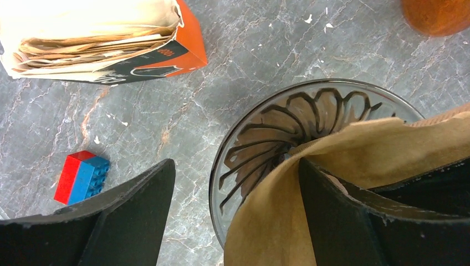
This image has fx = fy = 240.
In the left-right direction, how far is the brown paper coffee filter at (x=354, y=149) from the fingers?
right: 62 millimeters
